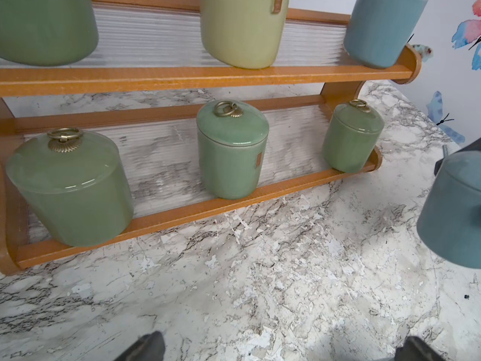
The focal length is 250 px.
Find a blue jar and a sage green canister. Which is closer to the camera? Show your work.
Blue jar: pixel (391, 1), depth ≈ 26.3 cm
Sage green canister: pixel (63, 169), depth ≈ 19.2 cm
Comparison: 19.2 < 26.3
Closer: sage green canister
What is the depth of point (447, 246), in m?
0.203
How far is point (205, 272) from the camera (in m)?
0.284
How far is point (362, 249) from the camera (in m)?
0.359
